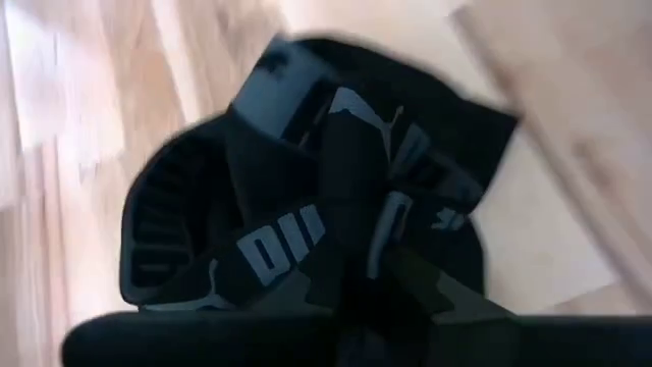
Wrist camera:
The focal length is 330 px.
Give the depth of point column 72, row 69 relative to the camera. Round it. Answer: Close to 26 centimeters.
If you stretched a string from point column 72, row 69 straight to point column 154, row 81, how long would it be? Round it. Answer: Roughly 8 centimeters.
From the camera's point of view, is point column 342, row 255 or point column 154, row 81 farther away? Answer: point column 154, row 81
What's the distance between point column 630, row 285 and point column 481, row 20? Round it. Answer: The distance is about 16 centimeters.
In this picture, how far from the camera is point column 630, row 285? Round it. Answer: Somewhere near 15 centimeters.
Tell me the distance from the viewpoint to point column 115, row 24. Round it. Answer: Its depth is about 26 centimeters.
What's the z-distance of point column 114, row 228 from the camera? Round it. Answer: Point column 114, row 228 sits about 22 centimeters away.
Please determine how far apart point column 114, row 228 and point column 342, row 255 are. Round it. Answer: It's about 20 centimeters.
